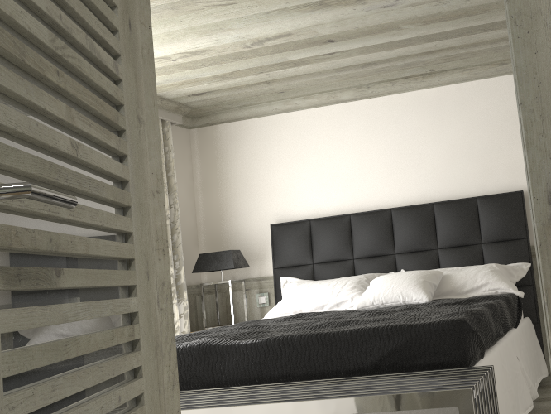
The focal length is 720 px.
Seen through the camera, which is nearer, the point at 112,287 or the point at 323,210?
the point at 112,287

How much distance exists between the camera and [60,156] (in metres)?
1.56

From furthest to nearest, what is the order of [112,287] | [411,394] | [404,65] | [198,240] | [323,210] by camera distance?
[198,240], [323,210], [404,65], [411,394], [112,287]

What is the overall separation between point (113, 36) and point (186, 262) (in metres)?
5.40

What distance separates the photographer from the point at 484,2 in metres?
4.69

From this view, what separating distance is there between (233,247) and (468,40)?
123 inches

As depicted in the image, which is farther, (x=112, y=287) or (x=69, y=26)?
(x=112, y=287)

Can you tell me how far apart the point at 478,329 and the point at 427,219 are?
270 cm

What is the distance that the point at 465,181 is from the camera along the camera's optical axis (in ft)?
20.8

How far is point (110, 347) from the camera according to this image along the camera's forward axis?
175 cm

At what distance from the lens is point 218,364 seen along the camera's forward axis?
3994mm

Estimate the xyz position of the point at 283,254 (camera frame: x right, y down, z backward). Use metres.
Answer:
(0.08, 0.44, -6.91)

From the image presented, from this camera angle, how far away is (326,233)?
6738 mm

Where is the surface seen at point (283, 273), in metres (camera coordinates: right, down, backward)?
(0.08, 0.62, -6.89)

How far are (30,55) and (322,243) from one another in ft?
17.8

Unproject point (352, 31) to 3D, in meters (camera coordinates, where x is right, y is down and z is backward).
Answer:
(0.54, -1.26, -5.16)

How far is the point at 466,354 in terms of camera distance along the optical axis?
343cm

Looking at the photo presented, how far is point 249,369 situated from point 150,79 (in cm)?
207

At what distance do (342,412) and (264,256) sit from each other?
164 inches

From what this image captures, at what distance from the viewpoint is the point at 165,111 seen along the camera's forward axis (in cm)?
686

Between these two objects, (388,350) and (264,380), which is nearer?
(388,350)

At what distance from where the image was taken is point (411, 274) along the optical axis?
18.4 feet

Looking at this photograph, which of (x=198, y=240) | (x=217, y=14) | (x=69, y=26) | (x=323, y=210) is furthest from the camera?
(x=198, y=240)
